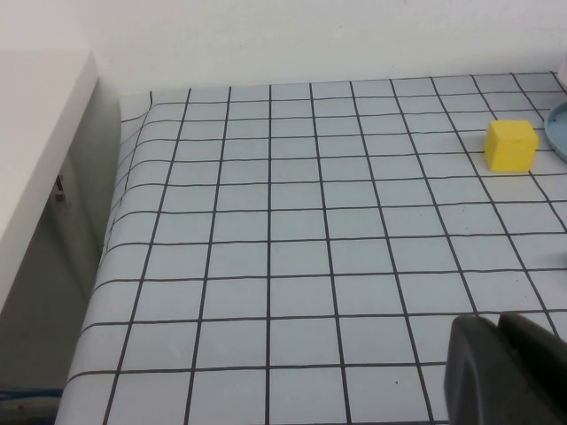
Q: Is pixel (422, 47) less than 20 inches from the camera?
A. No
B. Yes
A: A
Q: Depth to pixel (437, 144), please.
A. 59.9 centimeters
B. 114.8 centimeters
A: A
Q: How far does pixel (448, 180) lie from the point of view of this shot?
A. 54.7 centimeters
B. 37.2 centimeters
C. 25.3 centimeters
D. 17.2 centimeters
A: A
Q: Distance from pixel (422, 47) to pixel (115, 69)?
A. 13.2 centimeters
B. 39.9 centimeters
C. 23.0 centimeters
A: B
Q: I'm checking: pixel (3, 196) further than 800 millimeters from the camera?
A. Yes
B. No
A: B
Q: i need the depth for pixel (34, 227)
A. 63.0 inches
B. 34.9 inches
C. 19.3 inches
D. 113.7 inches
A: C
